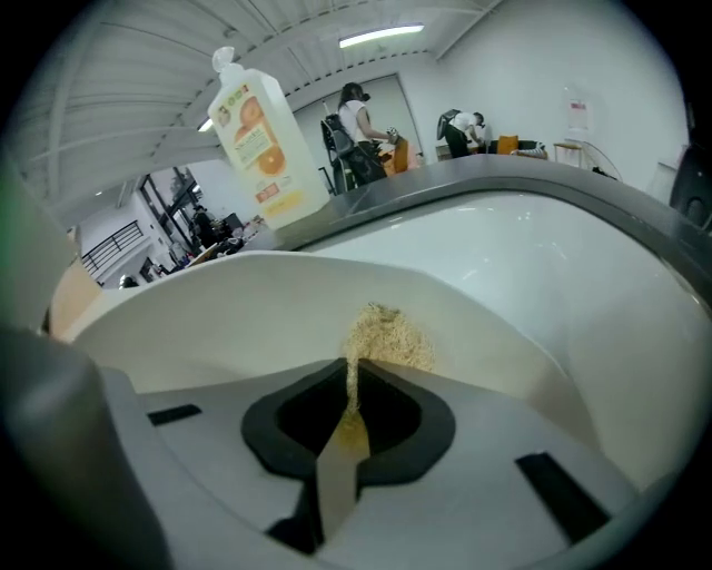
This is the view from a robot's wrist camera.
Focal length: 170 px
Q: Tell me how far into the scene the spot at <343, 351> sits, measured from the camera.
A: 0.117m
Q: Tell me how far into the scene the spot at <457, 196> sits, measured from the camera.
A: 0.132m
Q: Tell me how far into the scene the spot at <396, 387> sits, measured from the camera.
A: 0.070m
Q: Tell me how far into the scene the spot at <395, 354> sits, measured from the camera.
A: 0.113m
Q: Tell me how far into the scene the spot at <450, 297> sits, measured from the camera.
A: 0.110m
